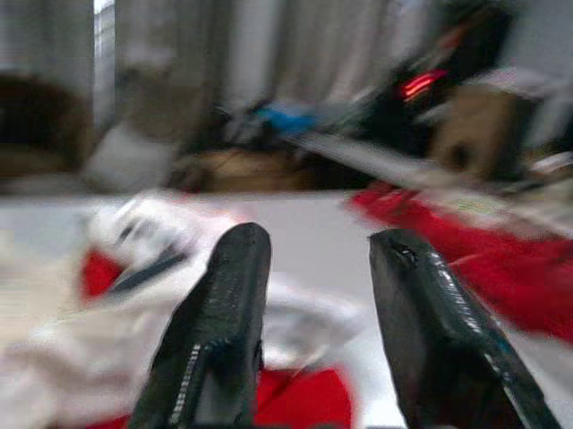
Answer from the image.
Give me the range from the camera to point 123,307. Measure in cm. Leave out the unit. 21.2
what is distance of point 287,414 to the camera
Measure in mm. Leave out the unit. 210
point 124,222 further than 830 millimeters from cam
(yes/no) No
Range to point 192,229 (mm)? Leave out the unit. 330
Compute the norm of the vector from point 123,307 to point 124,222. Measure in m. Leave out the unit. 0.165
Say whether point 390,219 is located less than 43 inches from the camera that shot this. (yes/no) Yes
